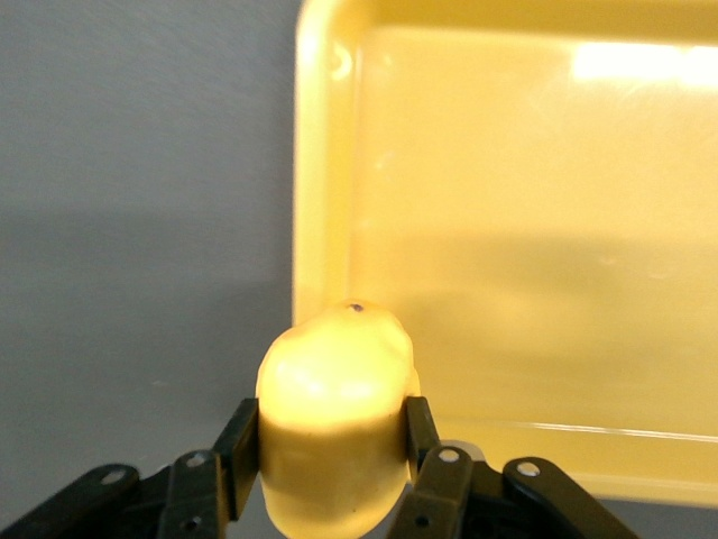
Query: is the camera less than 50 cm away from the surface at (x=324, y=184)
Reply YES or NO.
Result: YES
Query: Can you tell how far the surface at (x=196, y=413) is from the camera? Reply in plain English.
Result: The depth is 27.4 cm.
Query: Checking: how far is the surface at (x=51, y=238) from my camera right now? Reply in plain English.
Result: Maybe 24.9 cm.
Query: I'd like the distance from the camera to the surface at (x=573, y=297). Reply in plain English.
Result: About 23.6 cm from the camera.
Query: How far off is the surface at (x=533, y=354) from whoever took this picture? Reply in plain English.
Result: Estimated at 24.5 cm.
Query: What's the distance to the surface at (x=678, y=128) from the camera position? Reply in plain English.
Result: 21.1 cm or so.
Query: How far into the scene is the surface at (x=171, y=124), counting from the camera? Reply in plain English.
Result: 22.8 cm or so.
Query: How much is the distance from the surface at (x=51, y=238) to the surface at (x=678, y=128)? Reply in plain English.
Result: Estimated: 34.0 cm.
